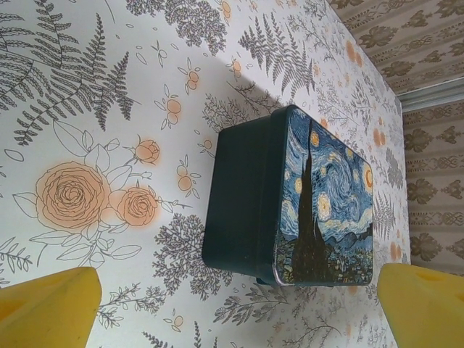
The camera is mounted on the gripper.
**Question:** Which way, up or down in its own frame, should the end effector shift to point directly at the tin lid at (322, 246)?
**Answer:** Down.

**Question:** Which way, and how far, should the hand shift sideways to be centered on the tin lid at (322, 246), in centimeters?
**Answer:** Right: 6.7 cm.

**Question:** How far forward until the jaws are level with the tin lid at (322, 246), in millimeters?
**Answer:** 104 mm.

